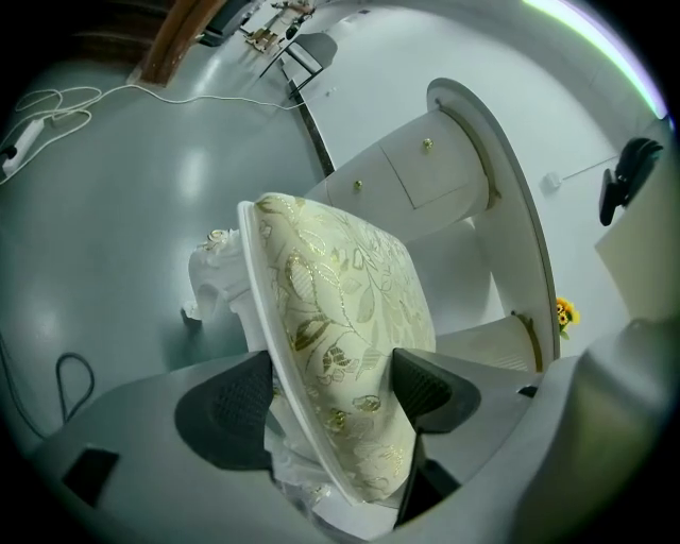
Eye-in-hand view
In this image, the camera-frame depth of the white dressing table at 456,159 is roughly 12.2in.
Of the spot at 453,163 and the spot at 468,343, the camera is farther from the spot at 468,343.
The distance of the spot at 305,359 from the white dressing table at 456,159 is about 20.4in.
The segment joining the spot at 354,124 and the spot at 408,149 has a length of 43.5in.
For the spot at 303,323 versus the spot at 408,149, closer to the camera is the spot at 303,323.
